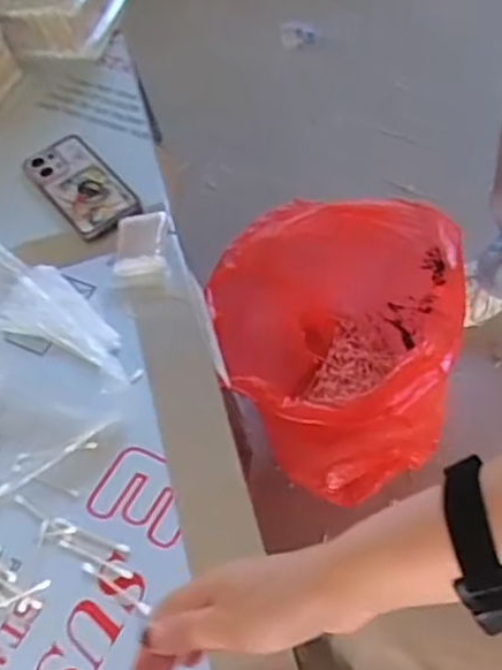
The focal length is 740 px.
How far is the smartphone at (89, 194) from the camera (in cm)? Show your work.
Edge pixels: (44, 148), (116, 227)
Actual size across the view ≈ 12.3 cm
Apparent size = sqrt((116 - 44)^2 + (227 - 148)^2) = 107 px
Distance from the camera = focal length * actual size / apparent size = 740 * 12.3 / 107 = 85.1 cm
